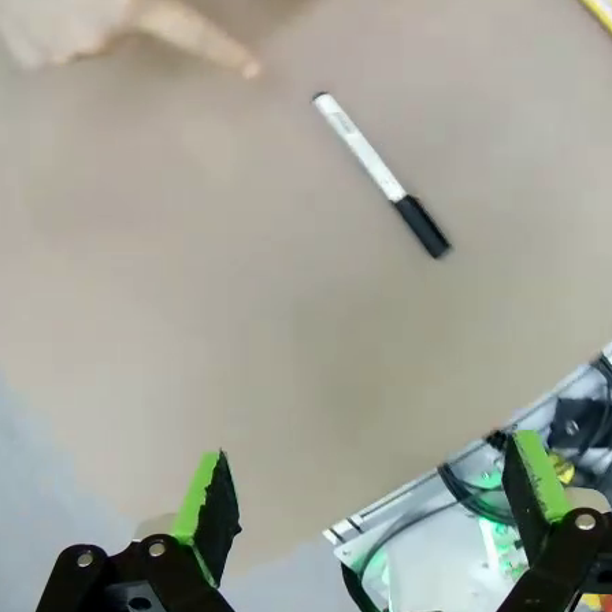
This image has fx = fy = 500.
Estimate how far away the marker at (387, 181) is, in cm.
34.2
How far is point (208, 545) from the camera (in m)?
0.106
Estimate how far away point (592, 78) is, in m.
0.294
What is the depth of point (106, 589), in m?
0.085
